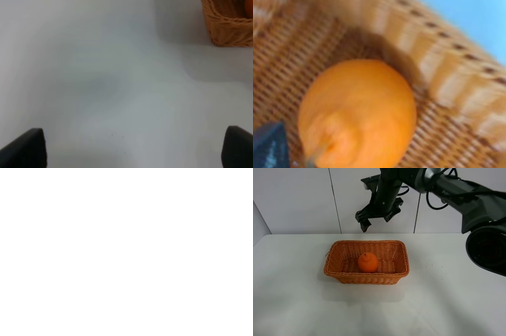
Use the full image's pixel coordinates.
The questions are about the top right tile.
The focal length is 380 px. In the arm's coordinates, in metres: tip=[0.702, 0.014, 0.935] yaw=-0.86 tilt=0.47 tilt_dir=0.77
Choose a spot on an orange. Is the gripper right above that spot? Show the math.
Orange: at (358, 118)
Spot straight below the gripper: (419, 105)
Gap right in the picture ~ -0.039 m
Gap up in the picture ~ -0.004 m
Picture right, in the arm's axes = (cos(yaw), sin(yaw)) = (cos(-0.86), sin(-0.86)) = (0.652, -0.758)
Picture up, in the arm's axes = (-sin(yaw), cos(yaw)) = (0.758, 0.652)
Move = gap right * picture right + gap up * picture up = -0.039 * (0.652, -0.758) + (-0.004) * (0.758, 0.652) = (-0.028, 0.027) m
Target = tip + move = (0.702, 0.014) + (-0.028, 0.027) = (0.674, 0.041) m
Length of the move = sqrt((-0.028)**2 + 0.027**2) = 0.039 m
Lined up (within 0.02 m)? 0.039 >= 0.02, so no
